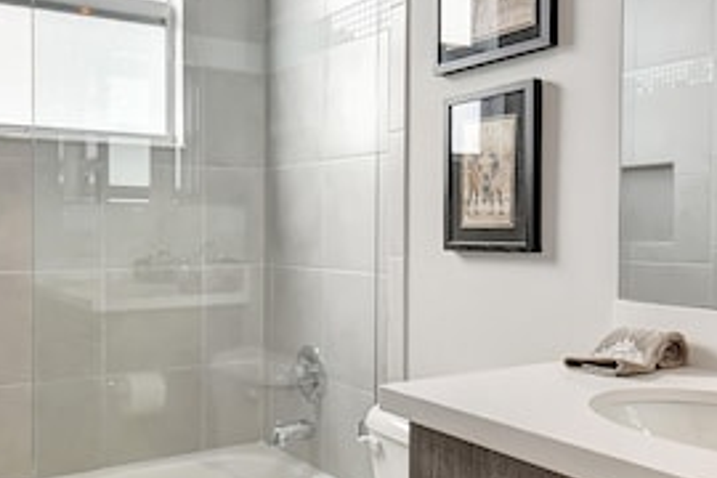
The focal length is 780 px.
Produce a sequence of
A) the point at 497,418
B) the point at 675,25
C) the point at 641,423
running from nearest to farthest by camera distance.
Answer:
the point at 497,418 → the point at 641,423 → the point at 675,25

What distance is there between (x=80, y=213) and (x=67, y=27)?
0.47 metres

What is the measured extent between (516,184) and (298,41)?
0.93 metres

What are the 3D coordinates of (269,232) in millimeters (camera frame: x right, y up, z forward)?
(-260, 14, 2257)

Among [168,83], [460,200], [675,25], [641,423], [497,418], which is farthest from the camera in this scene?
[168,83]

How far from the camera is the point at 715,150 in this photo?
4.16ft

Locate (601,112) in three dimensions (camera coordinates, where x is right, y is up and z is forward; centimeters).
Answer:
(44, 23, 146)

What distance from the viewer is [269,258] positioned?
7.39 ft

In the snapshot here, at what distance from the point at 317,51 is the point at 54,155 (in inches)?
30.2

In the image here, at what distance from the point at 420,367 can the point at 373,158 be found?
58cm

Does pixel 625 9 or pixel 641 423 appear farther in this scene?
pixel 625 9

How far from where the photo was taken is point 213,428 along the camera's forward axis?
2121mm

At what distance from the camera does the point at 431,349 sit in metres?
1.87

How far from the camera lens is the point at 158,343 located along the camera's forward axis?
2.08m

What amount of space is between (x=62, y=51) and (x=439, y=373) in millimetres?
1228

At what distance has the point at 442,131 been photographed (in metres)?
1.83

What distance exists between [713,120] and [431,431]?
69 centimetres

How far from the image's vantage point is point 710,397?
109 cm

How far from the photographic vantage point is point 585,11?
149 cm

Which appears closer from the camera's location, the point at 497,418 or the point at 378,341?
the point at 497,418

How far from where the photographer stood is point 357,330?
2.14 meters

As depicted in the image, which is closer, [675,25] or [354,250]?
[675,25]

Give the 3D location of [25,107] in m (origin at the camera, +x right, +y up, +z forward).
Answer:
(-1.03, 0.40, 2.41)
